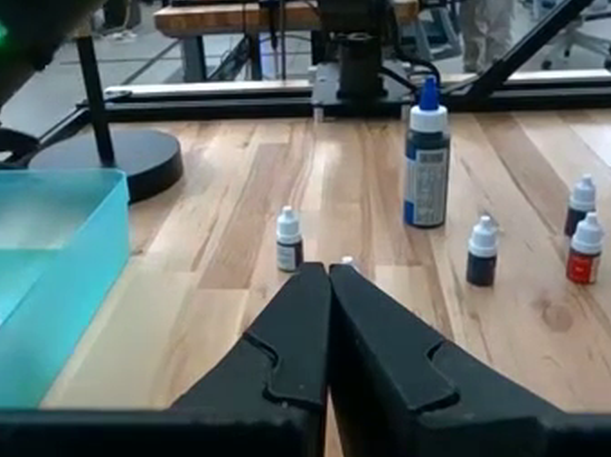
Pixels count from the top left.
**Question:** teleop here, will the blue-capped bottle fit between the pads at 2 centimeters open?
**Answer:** No

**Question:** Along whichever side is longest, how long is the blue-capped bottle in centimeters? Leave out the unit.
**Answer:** 12

